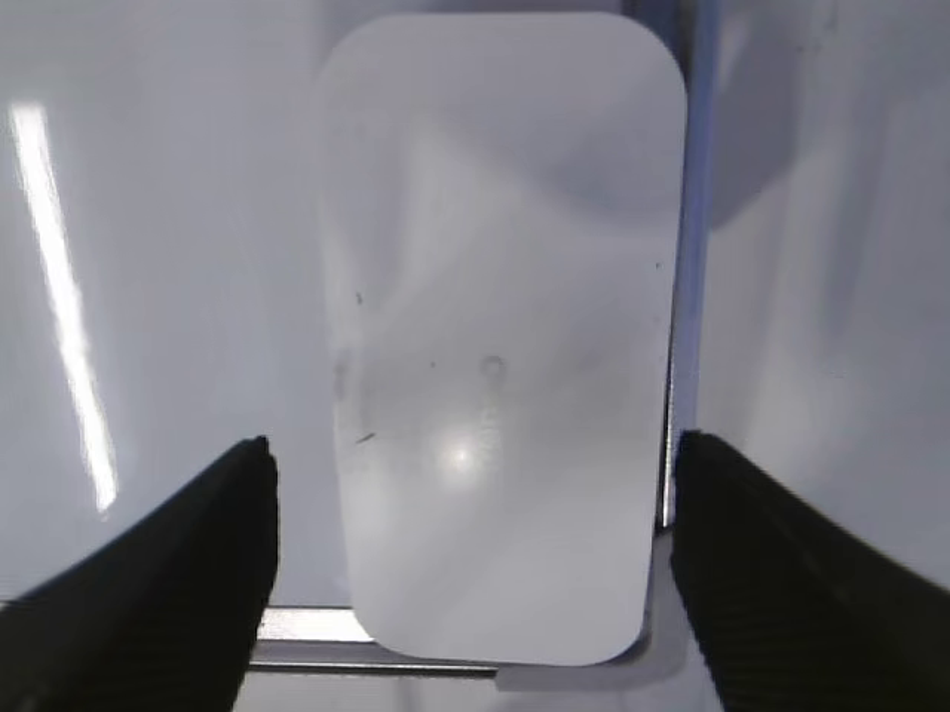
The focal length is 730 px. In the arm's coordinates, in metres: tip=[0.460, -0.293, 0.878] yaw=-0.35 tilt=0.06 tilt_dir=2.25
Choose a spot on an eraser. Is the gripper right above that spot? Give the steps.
Eraser: pixel (499, 325)
Where the gripper would land: (475, 408)
Offset right in the image ≈ 0.004 m
Offset up in the image ≈ 0.018 m
Image right, in the arm's axes = (cos(yaw), sin(yaw)) = (cos(-0.35), sin(-0.35)) = (0.939, -0.343)
Image up, in the arm's axes = (-sin(yaw), cos(yaw)) = (0.343, 0.939)
Move = offset right × image right + offset up × image up = 0.004 × (0.939, -0.343) + 0.018 × (0.343, 0.939) = (0.010, 0.016) m
Target = tip + move = (0.460, -0.293) + (0.010, 0.016) = (0.470, -0.277) m
Length of the move = √(0.010² + 0.016²) = 0.019 m
Lined up (within 0.02 m)? 0.019 < 0.02, so yes
